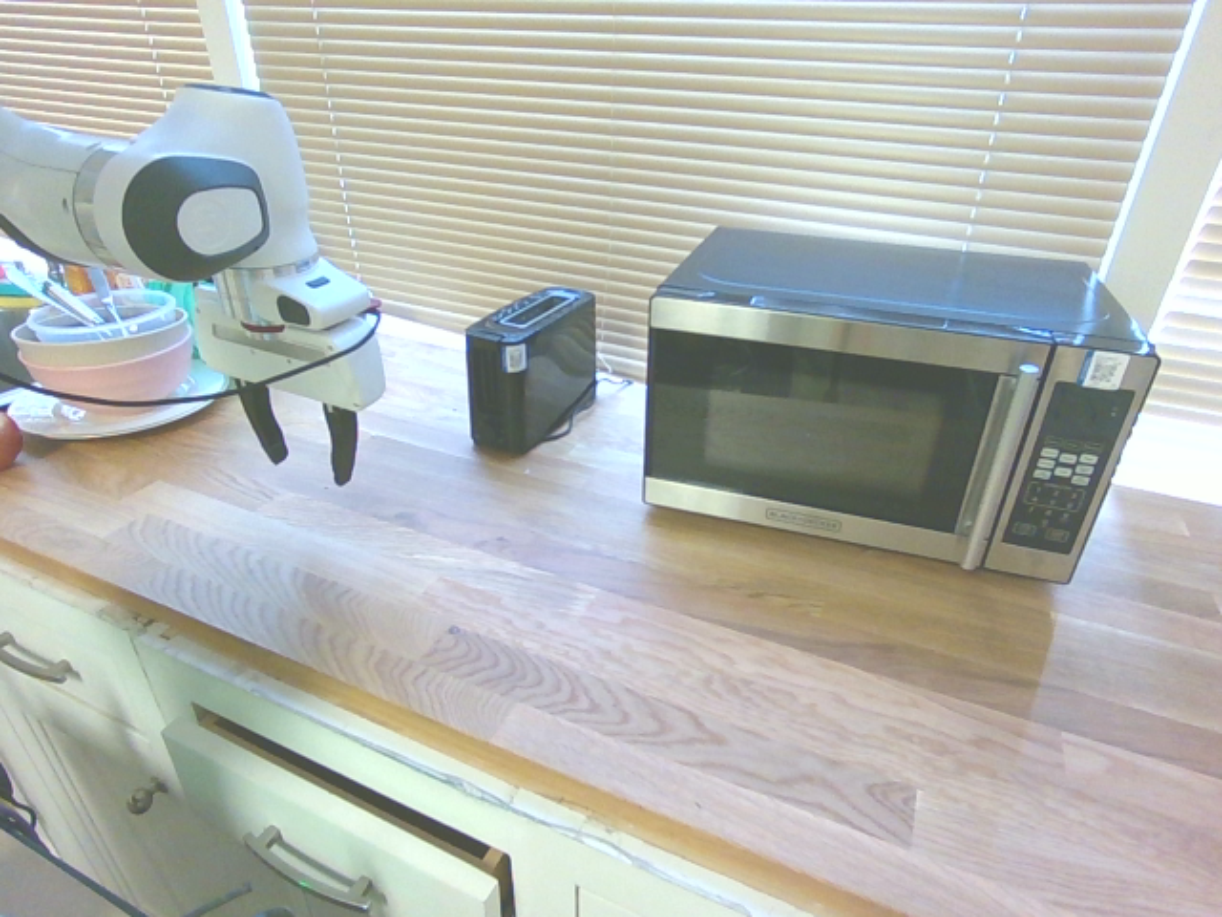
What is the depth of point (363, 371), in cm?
64.9
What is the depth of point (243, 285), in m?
0.617
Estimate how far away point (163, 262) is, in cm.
52.2
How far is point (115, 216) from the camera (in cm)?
50.4
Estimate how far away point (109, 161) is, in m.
0.509
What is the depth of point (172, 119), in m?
0.537
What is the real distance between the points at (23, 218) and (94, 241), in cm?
6.4
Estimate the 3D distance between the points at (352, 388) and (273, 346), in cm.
9.4
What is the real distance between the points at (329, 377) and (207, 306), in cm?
14.3
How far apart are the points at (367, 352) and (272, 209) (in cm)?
13.2
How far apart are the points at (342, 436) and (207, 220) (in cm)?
23.1
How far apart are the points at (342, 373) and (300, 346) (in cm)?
5.4
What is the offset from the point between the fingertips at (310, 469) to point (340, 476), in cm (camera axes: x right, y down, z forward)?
4.1, 0.7, -2.9
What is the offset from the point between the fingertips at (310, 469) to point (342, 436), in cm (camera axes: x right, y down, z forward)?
5.1, -3.1, -5.2
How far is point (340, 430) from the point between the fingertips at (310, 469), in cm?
8.6
